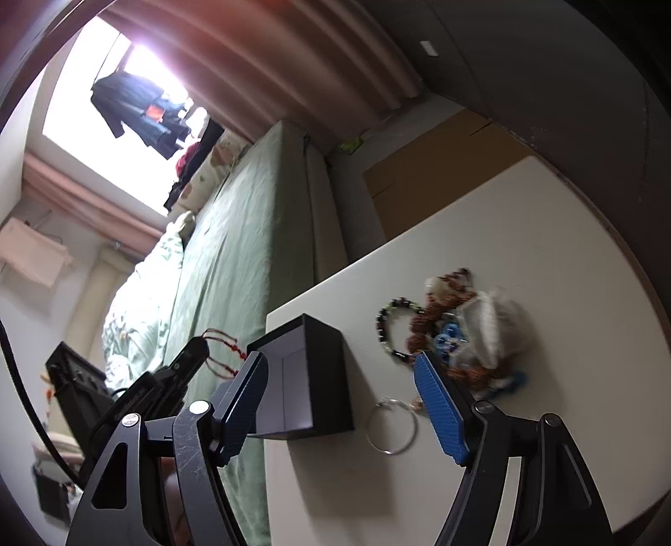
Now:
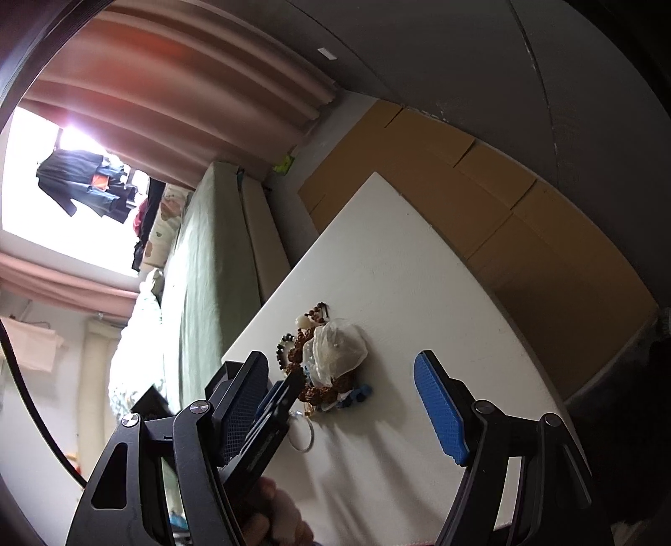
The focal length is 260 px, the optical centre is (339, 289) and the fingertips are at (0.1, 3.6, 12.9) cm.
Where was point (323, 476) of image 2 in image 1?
[417, 487]
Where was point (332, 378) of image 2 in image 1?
[498, 357]
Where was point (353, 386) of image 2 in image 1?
[509, 373]
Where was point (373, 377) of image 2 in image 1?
[529, 366]
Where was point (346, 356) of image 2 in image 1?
[513, 335]
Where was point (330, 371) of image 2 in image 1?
[498, 349]
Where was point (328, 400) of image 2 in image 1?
[477, 385]
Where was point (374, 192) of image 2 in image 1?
[530, 175]
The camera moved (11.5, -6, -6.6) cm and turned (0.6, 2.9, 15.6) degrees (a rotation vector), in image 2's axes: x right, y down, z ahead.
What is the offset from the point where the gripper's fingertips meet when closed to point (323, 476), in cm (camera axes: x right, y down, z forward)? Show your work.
Match in image 1: (417, 487)
Lens distortion: too large to triangulate
Depth ~ 22.7 cm
Right of the camera ~ -1.7 cm
Down from the camera ~ 20.3 cm
From the fingertips = (right, down, depth) - fingertips = (-1.7, 20.3, 22.7) - (0.1, 3.6, 12.9) = (-1.8, 16.7, 9.8) cm
Would closing now pinch that exact spot? no
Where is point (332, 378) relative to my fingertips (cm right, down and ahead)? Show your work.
Match in image 1: (498, 357)
Lens distortion: too large to triangulate
Depth ~ 22.0 cm
Right of the camera ~ -0.6 cm
Down from the camera ~ 7.8 cm
From the fingertips = (right, down, depth) - fingertips = (-0.6, 7.8, 22.0) - (0.1, 3.6, 12.9) = (-0.7, 4.2, 9.1) cm
Would closing now pinch that exact spot? no
